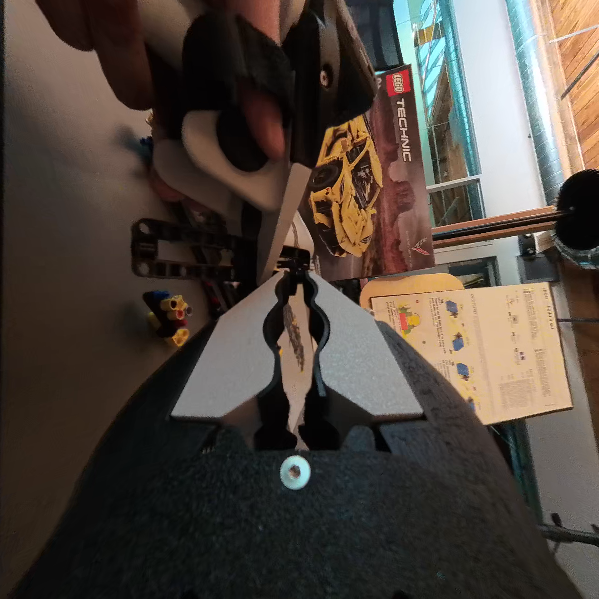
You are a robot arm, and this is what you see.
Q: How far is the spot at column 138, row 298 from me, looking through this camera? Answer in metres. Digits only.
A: 0.17
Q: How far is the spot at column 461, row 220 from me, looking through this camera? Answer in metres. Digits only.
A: 4.31
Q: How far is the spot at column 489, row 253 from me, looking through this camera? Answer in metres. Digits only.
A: 3.50
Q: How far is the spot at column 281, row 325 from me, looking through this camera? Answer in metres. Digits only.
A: 0.11
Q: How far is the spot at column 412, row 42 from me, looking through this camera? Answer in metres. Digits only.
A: 4.13
